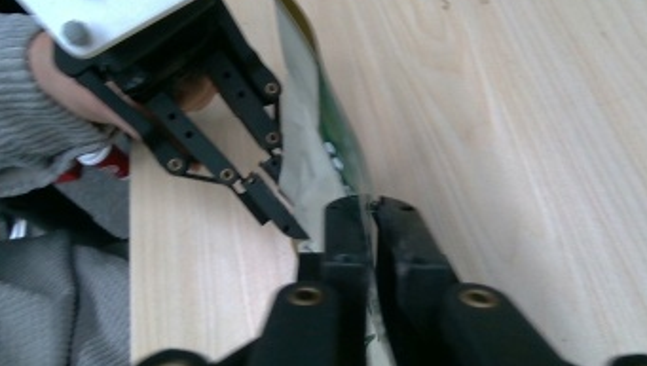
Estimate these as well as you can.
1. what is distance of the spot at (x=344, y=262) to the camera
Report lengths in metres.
Around 0.08 m
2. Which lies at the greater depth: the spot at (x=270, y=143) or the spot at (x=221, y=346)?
The spot at (x=221, y=346)
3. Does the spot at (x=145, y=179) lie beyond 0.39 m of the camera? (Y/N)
N
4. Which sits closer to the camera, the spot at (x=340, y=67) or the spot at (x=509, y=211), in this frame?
The spot at (x=509, y=211)
